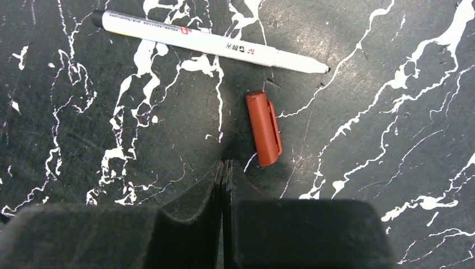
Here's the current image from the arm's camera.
- Hauling the black cap seen at <96, 16> over to the reddish-brown pen cap seen at <259, 105>, which side of the black cap seen at <96, 16> is the leading side, right or left?
(a) right (b) left
- (a)
- To move the black cap seen at <96, 16> toward the middle of the image, do I slide it right or left?
(a) right (b) left
- (a)
